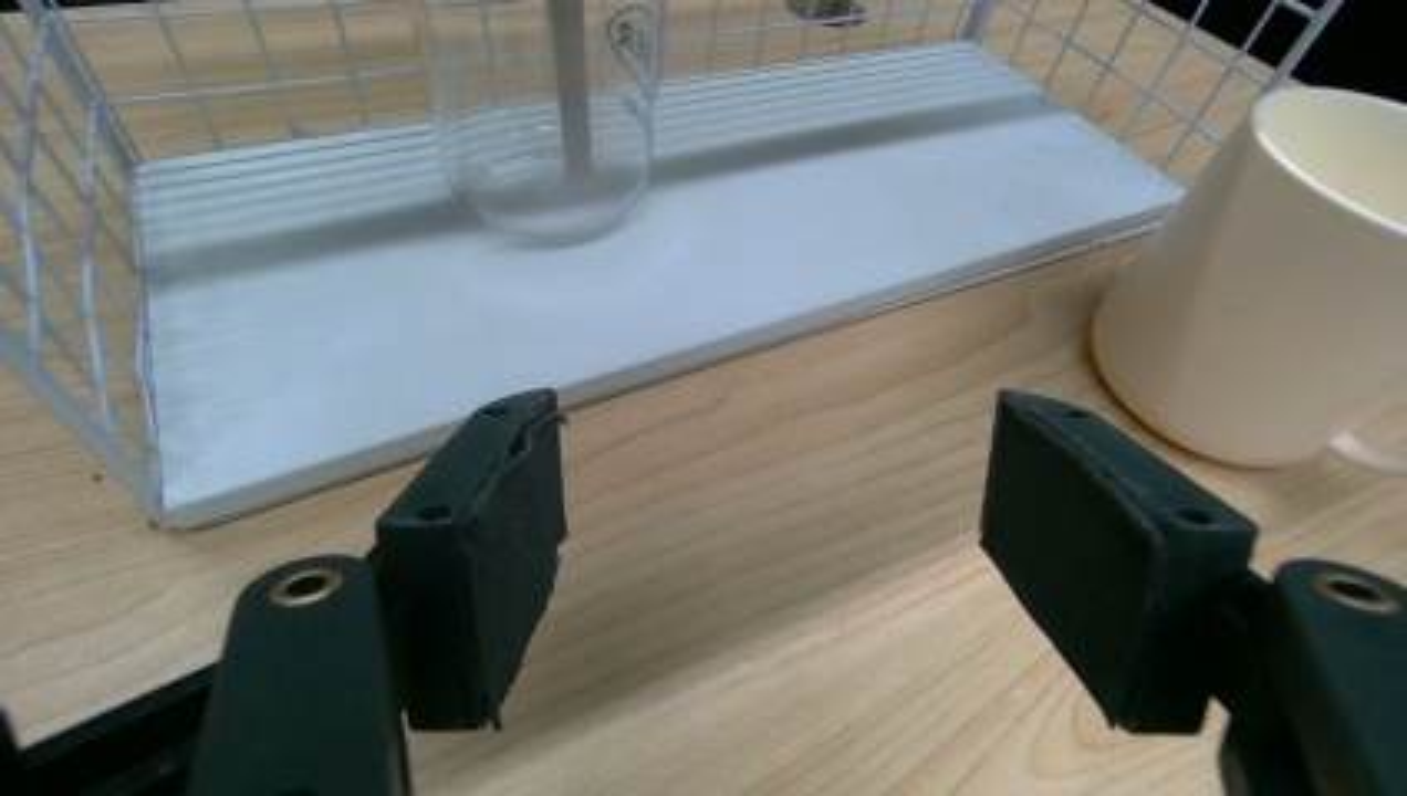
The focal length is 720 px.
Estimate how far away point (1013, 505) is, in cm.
9.4
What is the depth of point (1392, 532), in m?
0.230
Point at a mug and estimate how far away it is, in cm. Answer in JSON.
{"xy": [1279, 280], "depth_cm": 19.3}
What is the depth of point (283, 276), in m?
0.223
